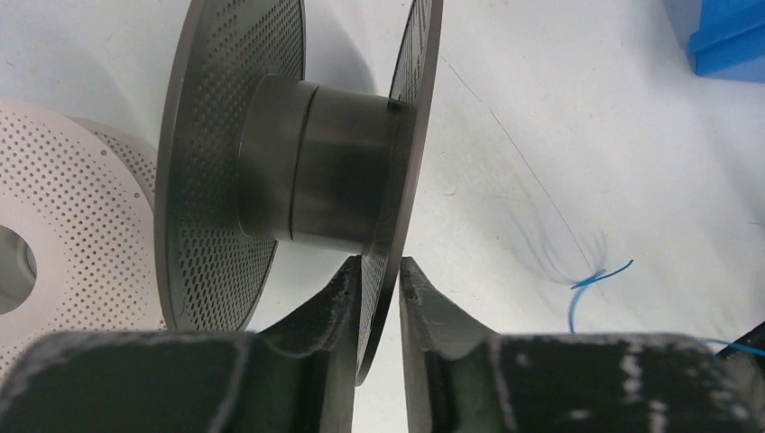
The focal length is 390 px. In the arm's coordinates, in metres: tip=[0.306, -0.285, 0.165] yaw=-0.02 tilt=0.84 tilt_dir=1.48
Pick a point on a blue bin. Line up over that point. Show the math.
Blue bin: pixel (726, 45)
Going straight down, the gripper lands at: (381, 266)
Offset right in the picture ≈ 0.264 m
Offset up in the picture ≈ 0.140 m
Picture right, in the arm's axes = (cos(yaw), sin(yaw)) = (cos(-0.02), sin(-0.02)) = (1.000, -0.020)
Picture up, in the arm's axes = (-sin(yaw), cos(yaw)) = (0.020, 1.000)
Move = offset right * picture right + offset up * picture up = 0.264 * (1.000, -0.020) + 0.140 * (0.020, 1.000) = (0.267, 0.135) m
Goal = tip + move = (0.306, -0.285) + (0.267, 0.135) = (0.573, -0.150) m
Length of the move = sqrt(0.267^2 + 0.135^2) = 0.299 m
Lined up to begin with (within 0.02 m)? 0.299 >= 0.02, so no
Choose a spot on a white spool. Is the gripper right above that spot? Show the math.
White spool: pixel (75, 209)
Going straight down, the gripper lands at: (381, 266)
Offset right in the picture ≈ -0.171 m
Offset up in the picture ≈ 0.023 m
Picture right, in the arm's axes = (cos(yaw), sin(yaw)) = (cos(-0.02), sin(-0.02)) = (1.000, -0.020)
Picture up, in the arm's axes = (-sin(yaw), cos(yaw)) = (0.020, 1.000)
Move = offset right * picture right + offset up * picture up = -0.171 * (1.000, -0.020) + 0.023 * (0.020, 1.000) = (-0.171, 0.026) m
Goal = tip + move = (0.306, -0.285) + (-0.171, 0.026) = (0.135, -0.259) m
Length of the move = sqrt((-0.171)^2 + 0.026^2) = 0.173 m
Lined up (within 0.02 m)? 0.173 >= 0.02, so no
